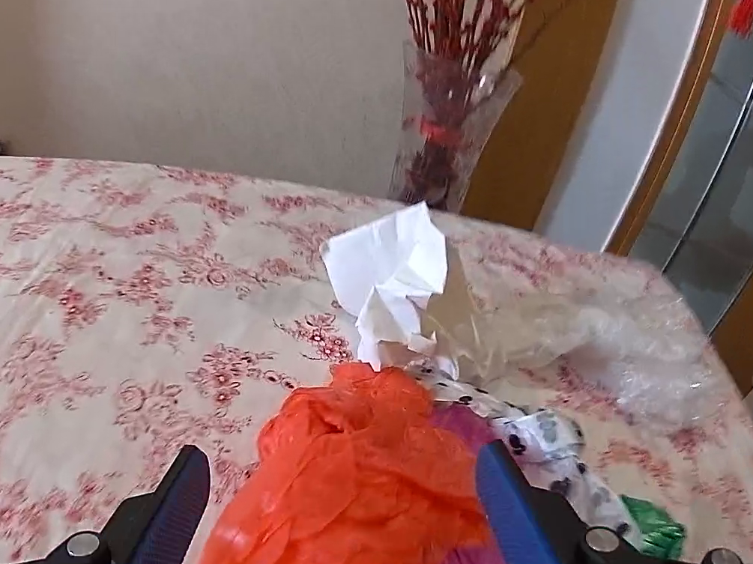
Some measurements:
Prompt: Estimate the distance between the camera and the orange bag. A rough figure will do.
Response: 13 centimeters

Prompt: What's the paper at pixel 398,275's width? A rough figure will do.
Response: 6 centimeters

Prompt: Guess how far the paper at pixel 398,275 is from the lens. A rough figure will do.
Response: 23 centimeters

